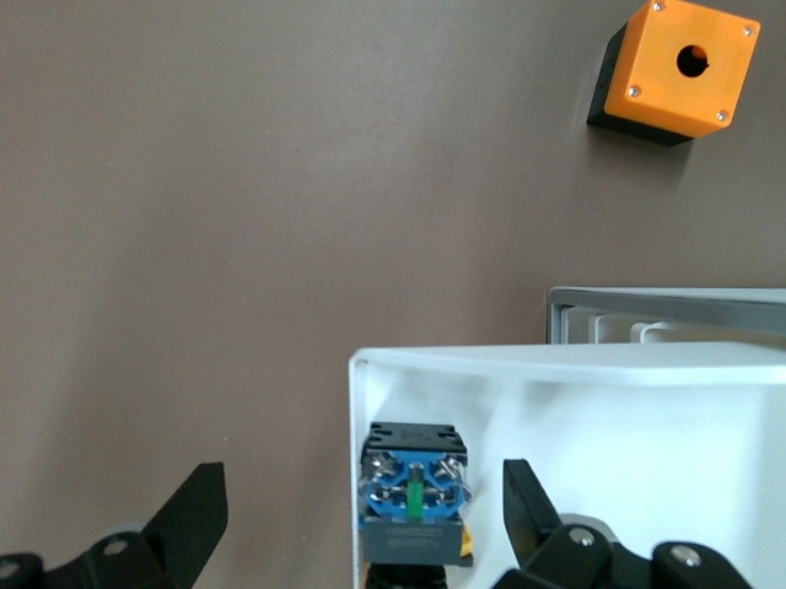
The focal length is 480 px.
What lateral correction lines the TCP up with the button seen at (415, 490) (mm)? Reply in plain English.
The side offset from the fingertips to the button seen at (415, 490) works out to 17 mm right.
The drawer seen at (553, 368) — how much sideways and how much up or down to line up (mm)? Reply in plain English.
Lining the jaws up with the drawer seen at (553, 368) requires a translation of 60 mm right and 39 mm up.
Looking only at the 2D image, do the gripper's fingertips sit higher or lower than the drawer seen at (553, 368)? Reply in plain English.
The gripper's fingertips are lower in the 2D image.
